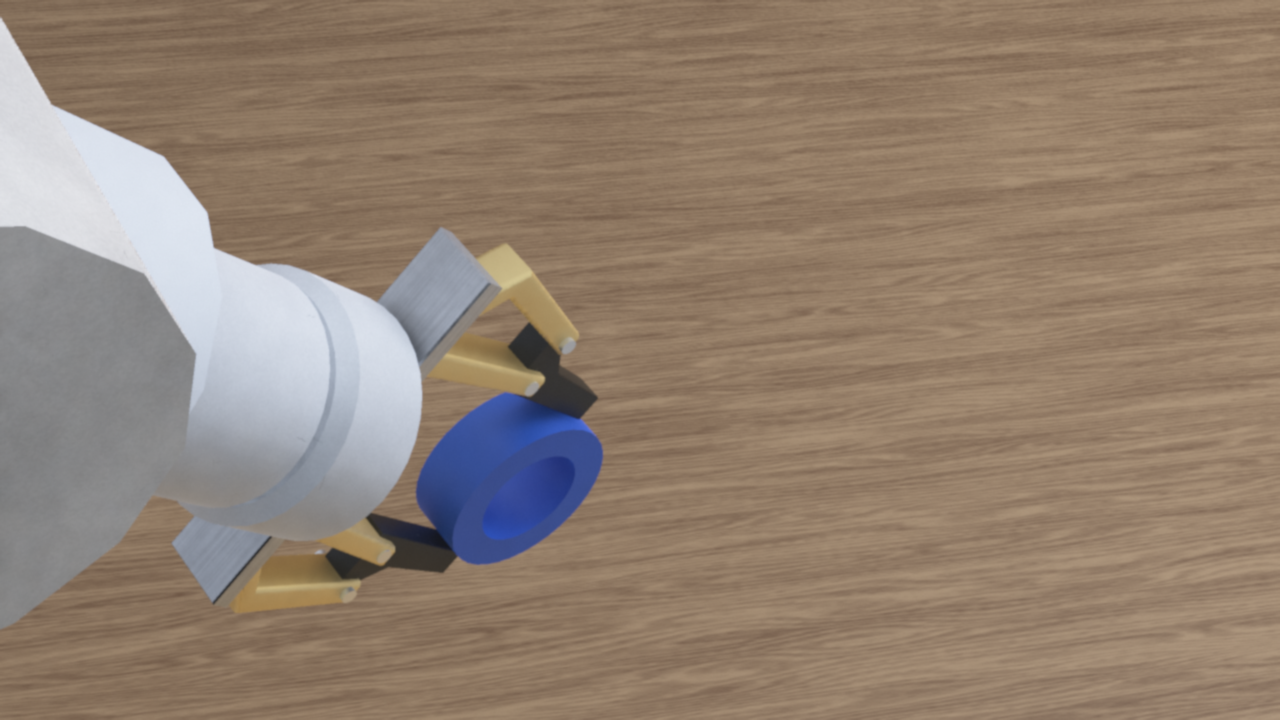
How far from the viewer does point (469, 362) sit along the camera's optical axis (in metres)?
0.459

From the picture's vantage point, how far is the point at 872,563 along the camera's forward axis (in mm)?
1717

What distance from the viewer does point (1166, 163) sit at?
207.8cm

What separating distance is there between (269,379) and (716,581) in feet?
4.359

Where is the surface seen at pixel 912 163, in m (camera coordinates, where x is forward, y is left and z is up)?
(2.049, -0.306, 0.220)

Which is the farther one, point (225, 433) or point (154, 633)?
point (154, 633)

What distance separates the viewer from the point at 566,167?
6.581 feet

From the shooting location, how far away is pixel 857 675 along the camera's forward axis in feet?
5.388

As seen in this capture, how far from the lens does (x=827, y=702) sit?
1623mm

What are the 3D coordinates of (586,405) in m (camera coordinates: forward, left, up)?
(0.514, 0.015, -0.013)

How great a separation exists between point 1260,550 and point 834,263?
519 mm

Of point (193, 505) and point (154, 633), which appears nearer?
point (193, 505)

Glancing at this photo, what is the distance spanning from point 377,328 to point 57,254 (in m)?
0.158

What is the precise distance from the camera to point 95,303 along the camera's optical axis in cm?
28.2

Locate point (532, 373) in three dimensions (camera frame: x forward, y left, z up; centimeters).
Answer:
(48.2, 2.8, -0.4)

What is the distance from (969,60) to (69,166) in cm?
195.8

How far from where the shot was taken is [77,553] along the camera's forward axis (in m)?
0.325

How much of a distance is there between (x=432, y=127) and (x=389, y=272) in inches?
8.53

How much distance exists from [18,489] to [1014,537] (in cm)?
152.2

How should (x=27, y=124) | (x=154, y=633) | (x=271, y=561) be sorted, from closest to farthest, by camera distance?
1. (x=27, y=124)
2. (x=271, y=561)
3. (x=154, y=633)

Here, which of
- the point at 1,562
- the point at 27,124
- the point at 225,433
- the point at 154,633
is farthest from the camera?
the point at 154,633

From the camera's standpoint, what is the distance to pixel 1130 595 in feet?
5.629

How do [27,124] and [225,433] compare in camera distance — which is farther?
[225,433]
